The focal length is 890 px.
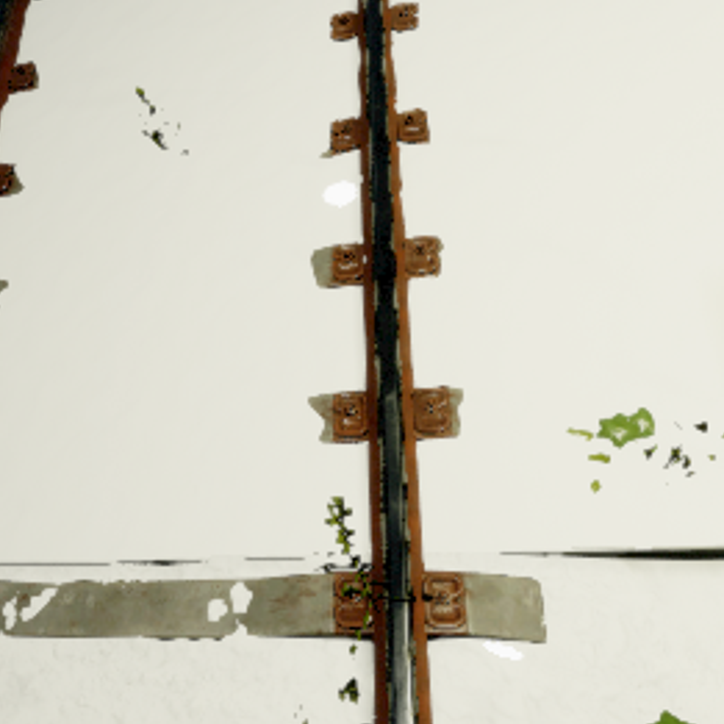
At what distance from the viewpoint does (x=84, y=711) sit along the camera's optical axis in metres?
2.99

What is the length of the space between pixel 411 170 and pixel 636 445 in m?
1.61

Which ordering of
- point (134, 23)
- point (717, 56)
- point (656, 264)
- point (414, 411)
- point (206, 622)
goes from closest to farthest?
point (206, 622), point (414, 411), point (656, 264), point (717, 56), point (134, 23)

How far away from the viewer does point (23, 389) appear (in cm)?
372

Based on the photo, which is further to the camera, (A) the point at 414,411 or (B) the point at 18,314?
(B) the point at 18,314

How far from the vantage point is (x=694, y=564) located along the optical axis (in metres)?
3.34

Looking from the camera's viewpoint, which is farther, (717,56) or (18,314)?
(717,56)

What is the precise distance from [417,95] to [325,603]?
2.55 meters

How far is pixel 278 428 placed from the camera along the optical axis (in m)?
3.54

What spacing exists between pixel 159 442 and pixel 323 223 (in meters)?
1.28

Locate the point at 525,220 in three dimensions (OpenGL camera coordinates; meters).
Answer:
(0.64, 0.58, -4.05)

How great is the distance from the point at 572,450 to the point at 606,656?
0.73 meters

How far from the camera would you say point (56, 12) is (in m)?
5.17

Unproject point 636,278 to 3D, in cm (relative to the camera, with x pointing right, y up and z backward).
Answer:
(102, 30, -385)

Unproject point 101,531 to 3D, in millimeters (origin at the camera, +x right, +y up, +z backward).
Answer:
(-1032, -666, -3314)

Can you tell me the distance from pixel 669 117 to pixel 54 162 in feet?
9.40

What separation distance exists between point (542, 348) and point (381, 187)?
3.17ft

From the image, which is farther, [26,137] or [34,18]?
[34,18]

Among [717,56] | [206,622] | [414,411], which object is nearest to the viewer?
[206,622]

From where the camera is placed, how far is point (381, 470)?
3235mm

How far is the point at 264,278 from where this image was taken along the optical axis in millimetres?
3974

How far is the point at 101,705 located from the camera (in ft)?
9.85

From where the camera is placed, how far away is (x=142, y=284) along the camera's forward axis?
4001 millimetres
